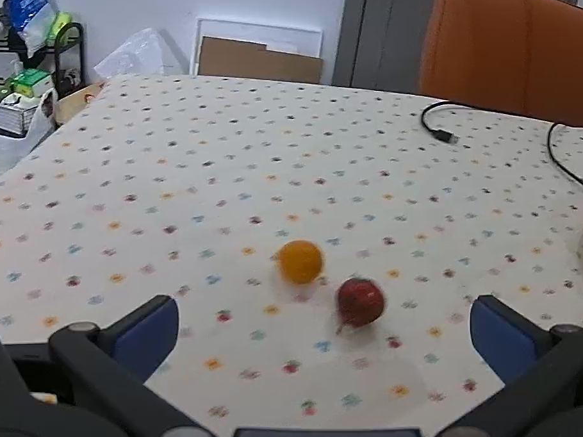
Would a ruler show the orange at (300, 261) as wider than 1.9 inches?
Nope.
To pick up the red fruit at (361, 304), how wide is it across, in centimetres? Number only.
2.6
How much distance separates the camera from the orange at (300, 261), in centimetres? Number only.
26.1
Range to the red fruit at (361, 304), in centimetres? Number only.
23.6
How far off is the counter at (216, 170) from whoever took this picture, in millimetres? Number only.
361
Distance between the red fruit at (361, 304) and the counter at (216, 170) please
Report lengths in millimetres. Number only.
178
